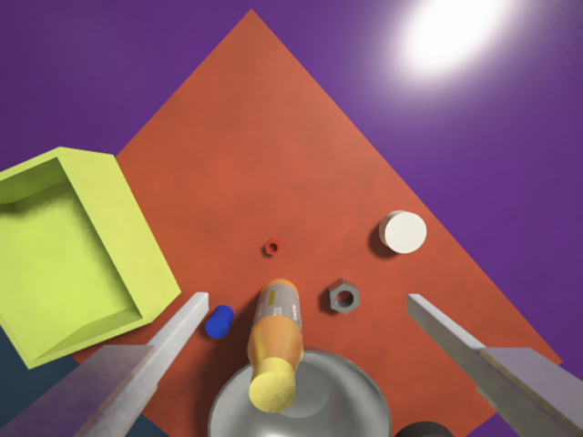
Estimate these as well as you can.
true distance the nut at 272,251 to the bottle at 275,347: 11.2 cm.
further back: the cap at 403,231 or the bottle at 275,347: The cap.
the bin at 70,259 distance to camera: 27.5 cm.
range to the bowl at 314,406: 30.6 cm.
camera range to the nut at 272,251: 27.3 cm.
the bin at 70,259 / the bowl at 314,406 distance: 33.9 cm.
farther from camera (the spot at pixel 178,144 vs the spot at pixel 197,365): The spot at pixel 197,365.
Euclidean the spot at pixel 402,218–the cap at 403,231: 1.5 cm.
